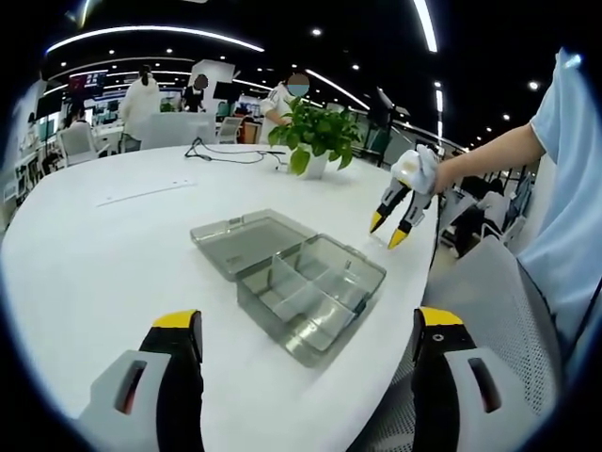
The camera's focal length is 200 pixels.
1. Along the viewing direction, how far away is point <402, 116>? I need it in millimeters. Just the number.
4432
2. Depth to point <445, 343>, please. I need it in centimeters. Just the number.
6.1
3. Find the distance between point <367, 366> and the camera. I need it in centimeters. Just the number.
16.6
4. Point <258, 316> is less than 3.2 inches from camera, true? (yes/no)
No.
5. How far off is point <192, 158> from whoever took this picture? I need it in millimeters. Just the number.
666
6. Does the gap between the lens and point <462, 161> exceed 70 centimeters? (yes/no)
No.
